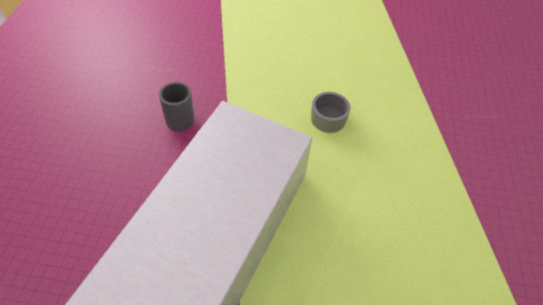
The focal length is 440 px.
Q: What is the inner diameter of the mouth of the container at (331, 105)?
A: 3.4 cm
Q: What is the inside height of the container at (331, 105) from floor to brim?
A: 2.0 cm
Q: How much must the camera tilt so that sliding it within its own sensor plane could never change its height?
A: 35°
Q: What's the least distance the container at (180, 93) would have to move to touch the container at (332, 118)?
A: 12.5 cm
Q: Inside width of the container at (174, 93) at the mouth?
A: 2.7 cm
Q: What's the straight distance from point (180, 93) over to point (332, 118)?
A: 16.1 cm
